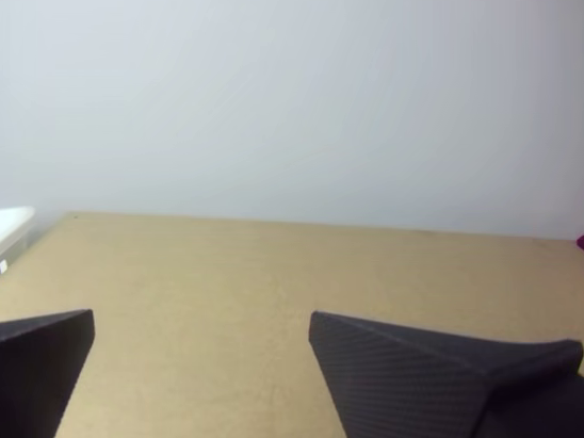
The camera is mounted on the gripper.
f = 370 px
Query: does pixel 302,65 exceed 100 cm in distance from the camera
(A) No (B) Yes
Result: (A) No
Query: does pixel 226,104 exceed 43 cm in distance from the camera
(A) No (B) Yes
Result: (B) Yes
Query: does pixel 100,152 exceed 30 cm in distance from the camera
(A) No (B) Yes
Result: (B) Yes
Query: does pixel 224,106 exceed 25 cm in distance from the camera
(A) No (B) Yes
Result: (B) Yes
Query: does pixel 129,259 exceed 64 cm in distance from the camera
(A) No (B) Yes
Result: (A) No
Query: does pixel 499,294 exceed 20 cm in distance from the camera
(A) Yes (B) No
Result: (A) Yes
